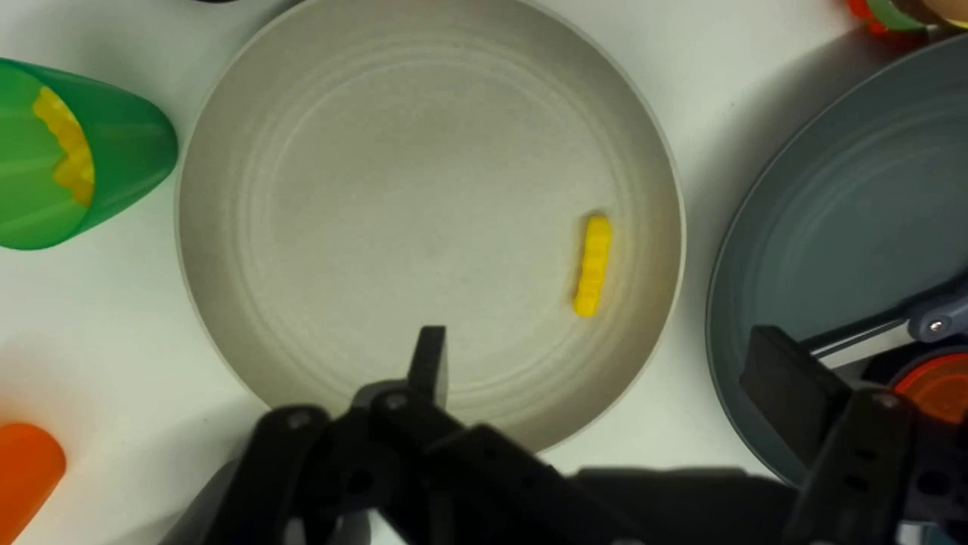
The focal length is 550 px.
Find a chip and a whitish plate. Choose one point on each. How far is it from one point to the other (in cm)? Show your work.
Chip: at (594, 266), depth ≈ 28.9 cm
Whitish plate: at (423, 174), depth ≈ 29.1 cm
Offset in the image plane ≈ 10.1 cm
Depth offset = 29.1 - 28.9 = 0.2 cm
Total distance = √(offset in the image plane² + depth offset²) = √(10.1² + 0.2²) = 10.1 cm
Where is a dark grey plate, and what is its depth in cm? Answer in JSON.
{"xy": [847, 190], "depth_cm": 27.6}
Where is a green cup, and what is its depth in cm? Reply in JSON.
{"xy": [132, 152], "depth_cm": 25.8}
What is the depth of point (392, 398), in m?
0.115
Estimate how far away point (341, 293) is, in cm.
31.3
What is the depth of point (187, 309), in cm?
32.9
